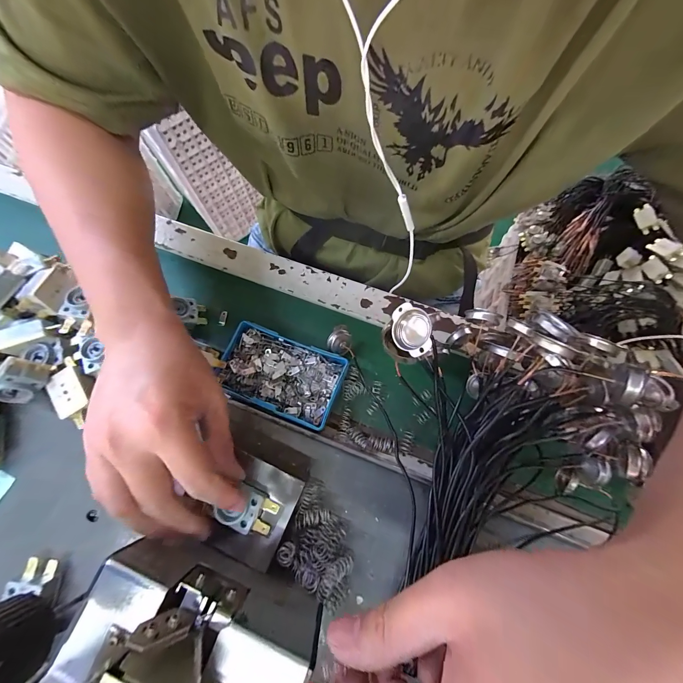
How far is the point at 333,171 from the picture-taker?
26.4cm

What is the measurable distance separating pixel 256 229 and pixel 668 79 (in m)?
0.453

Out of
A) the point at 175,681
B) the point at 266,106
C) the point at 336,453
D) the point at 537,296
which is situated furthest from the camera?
the point at 537,296

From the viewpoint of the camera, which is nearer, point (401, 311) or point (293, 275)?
point (401, 311)

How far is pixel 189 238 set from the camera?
35.7 centimetres

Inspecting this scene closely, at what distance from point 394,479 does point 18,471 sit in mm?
318

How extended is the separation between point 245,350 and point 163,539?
159mm

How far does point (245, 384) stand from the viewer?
0.973ft

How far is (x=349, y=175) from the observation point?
26.2 centimetres

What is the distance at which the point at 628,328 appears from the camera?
589 mm

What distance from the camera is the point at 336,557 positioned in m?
0.234

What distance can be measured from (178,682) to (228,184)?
3.523 ft

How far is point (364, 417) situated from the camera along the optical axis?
0.979ft

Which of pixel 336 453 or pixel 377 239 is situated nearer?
pixel 336 453

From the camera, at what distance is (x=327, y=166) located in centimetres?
26.2

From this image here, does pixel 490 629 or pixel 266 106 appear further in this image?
pixel 266 106

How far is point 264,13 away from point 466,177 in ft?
0.507

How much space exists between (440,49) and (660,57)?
0.095m

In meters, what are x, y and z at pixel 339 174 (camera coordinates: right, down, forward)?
(-0.001, -0.144, 0.264)

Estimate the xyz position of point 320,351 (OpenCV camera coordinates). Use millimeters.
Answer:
(-20, 9, 296)

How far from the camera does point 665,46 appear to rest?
131 mm

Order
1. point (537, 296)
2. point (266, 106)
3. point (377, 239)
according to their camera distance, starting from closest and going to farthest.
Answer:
point (266, 106), point (377, 239), point (537, 296)

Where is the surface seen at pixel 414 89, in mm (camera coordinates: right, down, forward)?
(42, -146, 178)
